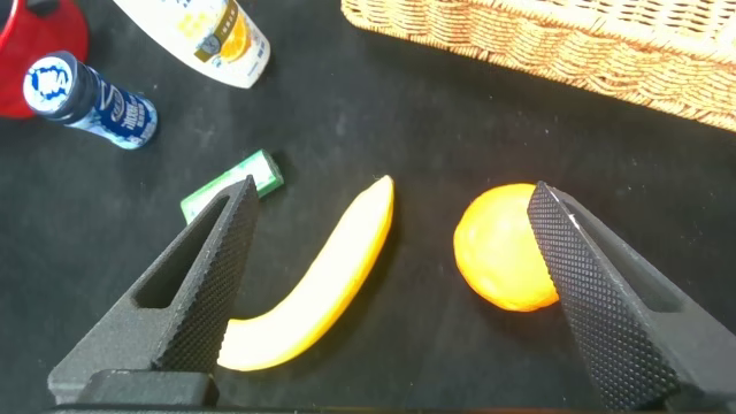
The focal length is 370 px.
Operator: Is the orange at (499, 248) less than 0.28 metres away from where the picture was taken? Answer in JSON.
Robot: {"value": true}
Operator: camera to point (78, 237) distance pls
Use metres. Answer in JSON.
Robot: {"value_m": 0.338}
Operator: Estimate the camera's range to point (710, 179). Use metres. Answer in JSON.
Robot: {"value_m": 0.222}
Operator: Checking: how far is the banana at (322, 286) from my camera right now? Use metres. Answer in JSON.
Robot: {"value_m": 0.237}
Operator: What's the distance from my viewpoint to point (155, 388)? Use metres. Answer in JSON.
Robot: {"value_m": 0.064}
